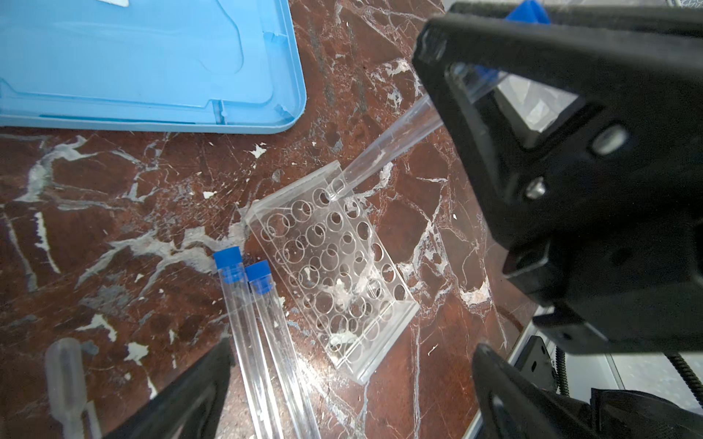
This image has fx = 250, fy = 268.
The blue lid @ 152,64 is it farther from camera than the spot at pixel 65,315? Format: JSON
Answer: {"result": true}
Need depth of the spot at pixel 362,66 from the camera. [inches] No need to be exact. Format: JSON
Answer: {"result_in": 11}
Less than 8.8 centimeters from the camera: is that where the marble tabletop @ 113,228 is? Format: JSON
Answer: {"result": false}
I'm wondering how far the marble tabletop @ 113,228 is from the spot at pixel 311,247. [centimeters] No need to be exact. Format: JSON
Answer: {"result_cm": 12}
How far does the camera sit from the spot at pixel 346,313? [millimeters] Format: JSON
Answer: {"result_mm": 207}
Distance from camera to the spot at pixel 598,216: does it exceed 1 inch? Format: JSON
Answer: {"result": true}
